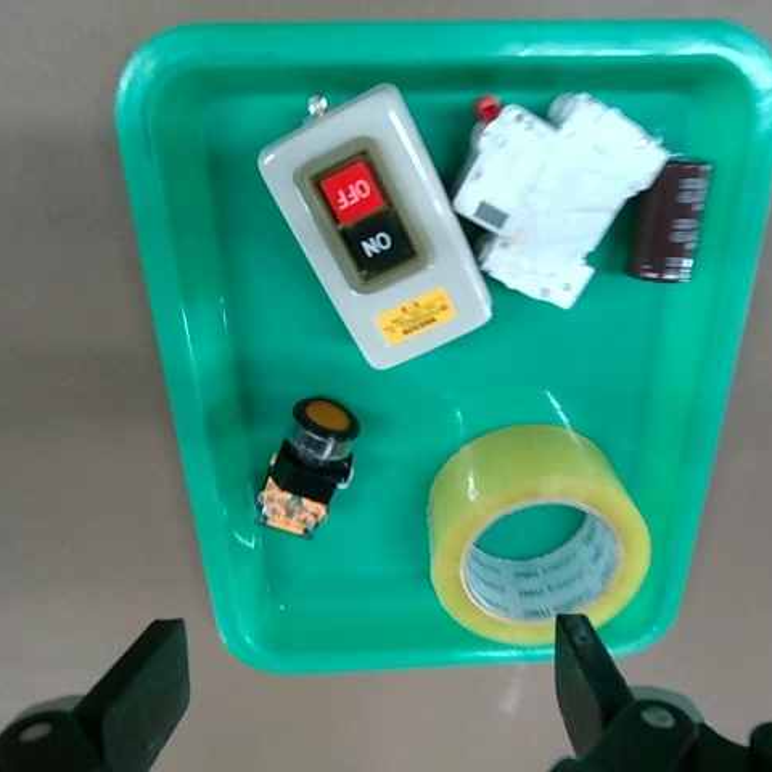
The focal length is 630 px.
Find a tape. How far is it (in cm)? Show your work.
Position in the image: (513, 470)
Opposite edges: (431, 570), (629, 498)
Size in the image = sqrt((629 - 431)**2 + (570 - 498)**2) = 211 px
Actual size ~ 10.3 cm
Distance = focal length * actual size / size in the image = 630 * 10.3 / 211 = 30.8 cm
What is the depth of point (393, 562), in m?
0.369
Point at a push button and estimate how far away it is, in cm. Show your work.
Position in the image: (378, 242)
Opposite edges: (353, 255), (405, 229)
Size in the image = sqrt((405 - 353)**2 + (255 - 229)**2) = 58 px
Actual size ~ 2.2 cm
Distance = focal length * actual size / size in the image = 630 * 2.2 / 58 = 23.9 cm
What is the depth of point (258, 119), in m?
0.259
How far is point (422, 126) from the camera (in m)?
0.258
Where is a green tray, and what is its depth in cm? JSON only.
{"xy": [631, 369], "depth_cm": 31.9}
